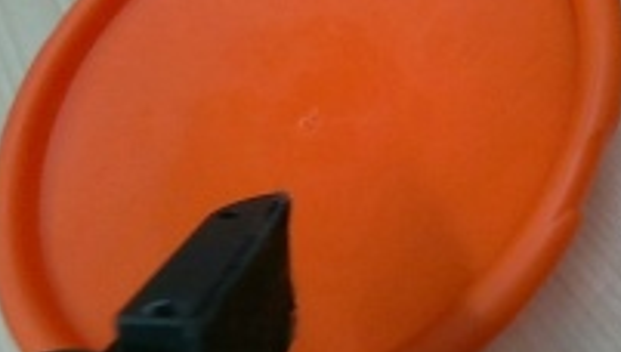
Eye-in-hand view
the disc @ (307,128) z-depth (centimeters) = 16
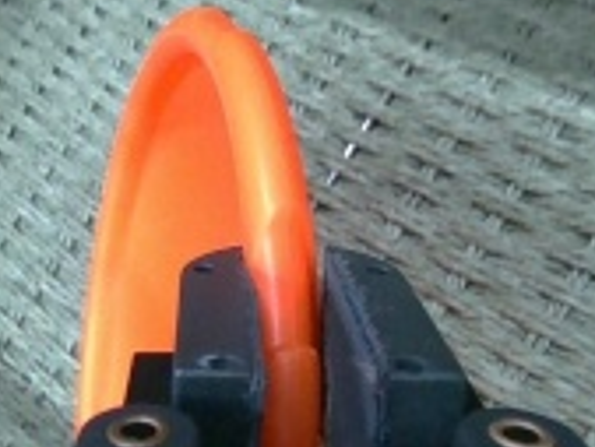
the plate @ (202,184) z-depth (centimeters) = 19
